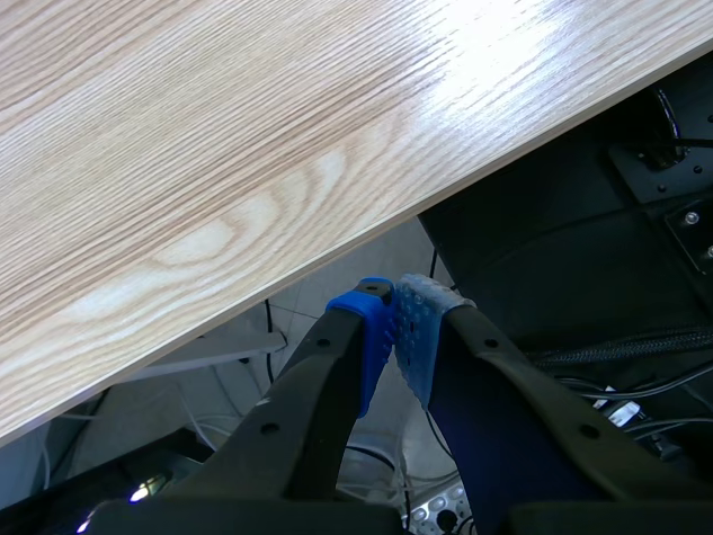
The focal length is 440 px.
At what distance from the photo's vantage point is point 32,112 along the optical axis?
8.09 inches

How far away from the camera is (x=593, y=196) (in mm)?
362

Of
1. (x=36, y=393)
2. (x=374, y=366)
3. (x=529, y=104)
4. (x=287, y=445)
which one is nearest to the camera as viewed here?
(x=287, y=445)

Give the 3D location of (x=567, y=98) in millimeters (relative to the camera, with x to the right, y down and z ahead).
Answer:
(77, -62, 161)

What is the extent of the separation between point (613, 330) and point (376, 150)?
0.289 meters

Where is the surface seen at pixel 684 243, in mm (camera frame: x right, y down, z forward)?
(260, -19, 346)

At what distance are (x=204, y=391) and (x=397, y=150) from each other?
877 millimetres

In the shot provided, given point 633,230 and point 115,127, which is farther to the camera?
point 633,230

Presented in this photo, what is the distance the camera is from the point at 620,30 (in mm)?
160

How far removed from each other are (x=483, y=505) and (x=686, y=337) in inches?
13.72

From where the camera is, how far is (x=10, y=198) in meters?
0.204

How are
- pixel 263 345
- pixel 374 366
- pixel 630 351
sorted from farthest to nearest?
pixel 263 345 → pixel 630 351 → pixel 374 366

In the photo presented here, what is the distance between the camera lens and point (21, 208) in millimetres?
203

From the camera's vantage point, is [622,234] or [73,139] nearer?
[73,139]

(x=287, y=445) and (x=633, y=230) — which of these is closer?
(x=287, y=445)

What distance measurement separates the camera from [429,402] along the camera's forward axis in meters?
0.109

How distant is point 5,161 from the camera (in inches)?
8.13

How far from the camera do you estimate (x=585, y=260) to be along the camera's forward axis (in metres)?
0.361

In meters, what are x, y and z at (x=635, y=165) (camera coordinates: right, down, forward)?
(0.227, -0.083, 0.356)

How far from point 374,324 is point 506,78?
115 mm

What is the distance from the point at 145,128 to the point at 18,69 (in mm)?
75

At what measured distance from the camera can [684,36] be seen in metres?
0.155

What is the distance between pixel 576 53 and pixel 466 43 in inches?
1.57
